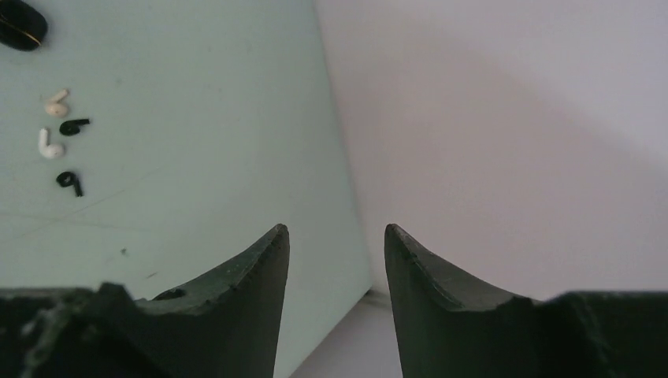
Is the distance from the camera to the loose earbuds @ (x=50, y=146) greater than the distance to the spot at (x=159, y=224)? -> no
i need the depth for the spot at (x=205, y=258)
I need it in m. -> ~0.493 m
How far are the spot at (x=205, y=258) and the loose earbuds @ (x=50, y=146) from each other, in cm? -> ~23.1 cm
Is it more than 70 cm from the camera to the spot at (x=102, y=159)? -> no
